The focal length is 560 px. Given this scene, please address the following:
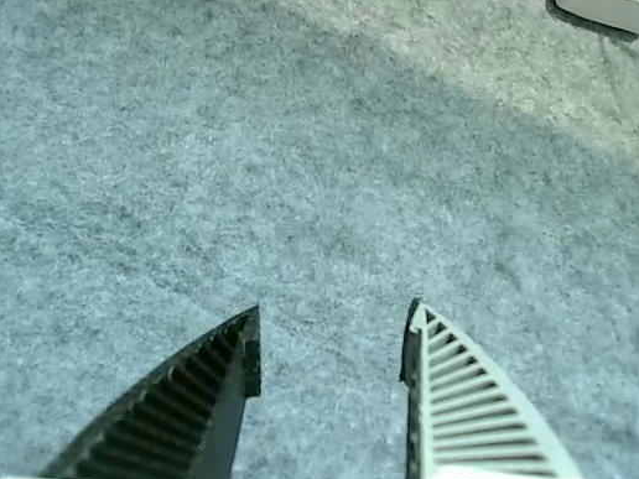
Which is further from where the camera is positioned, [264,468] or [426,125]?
[426,125]

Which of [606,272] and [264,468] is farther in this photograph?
[606,272]

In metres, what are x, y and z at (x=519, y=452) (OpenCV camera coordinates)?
(0.030, 0.032, 0.086)

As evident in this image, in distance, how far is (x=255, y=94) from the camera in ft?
0.681

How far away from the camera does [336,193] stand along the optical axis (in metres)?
0.202

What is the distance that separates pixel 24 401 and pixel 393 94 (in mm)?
168

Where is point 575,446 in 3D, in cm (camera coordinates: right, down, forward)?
(8.7, 7.1, 19.5)

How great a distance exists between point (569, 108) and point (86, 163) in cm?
19.6

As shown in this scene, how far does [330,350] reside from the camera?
0.181m

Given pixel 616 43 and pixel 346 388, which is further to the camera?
pixel 616 43

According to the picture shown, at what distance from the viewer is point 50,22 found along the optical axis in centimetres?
19.7

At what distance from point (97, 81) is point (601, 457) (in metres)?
0.218

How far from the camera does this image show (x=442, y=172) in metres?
0.217

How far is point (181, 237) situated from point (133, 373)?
0.149 feet

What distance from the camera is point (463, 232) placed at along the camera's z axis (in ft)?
0.691

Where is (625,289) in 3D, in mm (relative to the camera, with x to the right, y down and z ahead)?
(118, 19, 222)

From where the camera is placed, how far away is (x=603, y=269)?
0.729ft

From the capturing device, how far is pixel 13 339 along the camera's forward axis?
158 mm

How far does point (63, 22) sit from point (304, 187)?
0.104m

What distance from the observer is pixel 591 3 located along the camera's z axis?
254 mm

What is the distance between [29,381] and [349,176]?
12.4 centimetres
